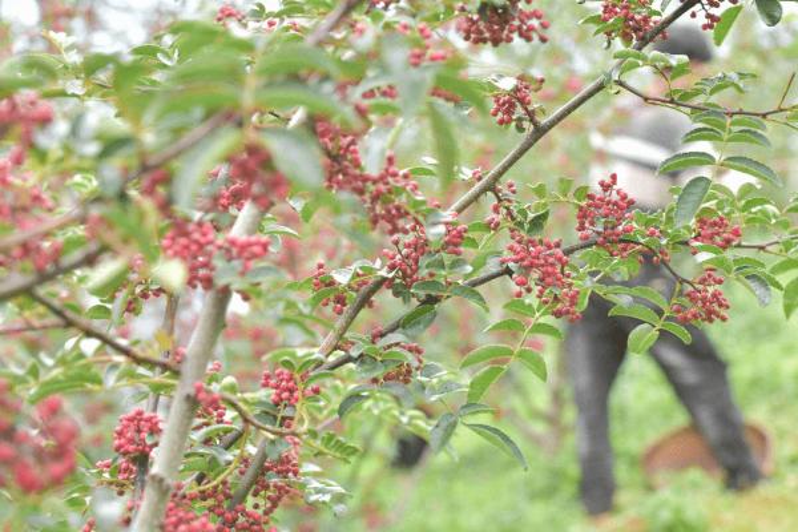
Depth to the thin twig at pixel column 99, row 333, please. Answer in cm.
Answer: 62.5
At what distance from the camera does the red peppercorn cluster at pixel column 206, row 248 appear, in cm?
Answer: 64.9
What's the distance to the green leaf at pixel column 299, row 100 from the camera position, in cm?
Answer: 56.8
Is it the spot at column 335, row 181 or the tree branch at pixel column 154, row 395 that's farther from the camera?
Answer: tree branch at pixel column 154, row 395
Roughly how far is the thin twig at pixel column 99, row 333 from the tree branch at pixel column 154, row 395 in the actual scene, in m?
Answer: 0.192
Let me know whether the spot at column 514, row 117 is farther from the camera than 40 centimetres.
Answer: yep
